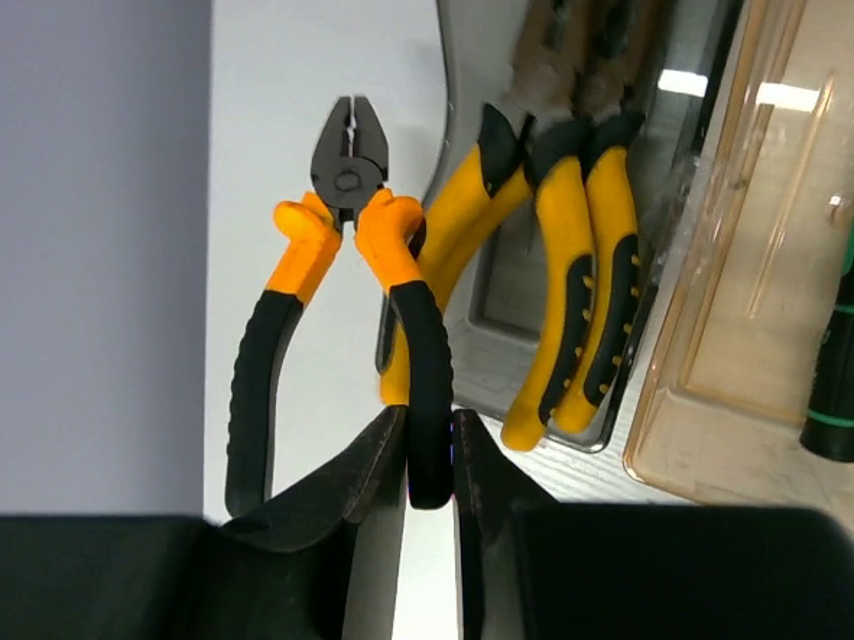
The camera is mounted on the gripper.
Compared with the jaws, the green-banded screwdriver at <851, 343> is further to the right in the image.
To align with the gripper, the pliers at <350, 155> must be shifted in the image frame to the right.
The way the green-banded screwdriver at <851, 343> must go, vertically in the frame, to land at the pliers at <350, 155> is up.
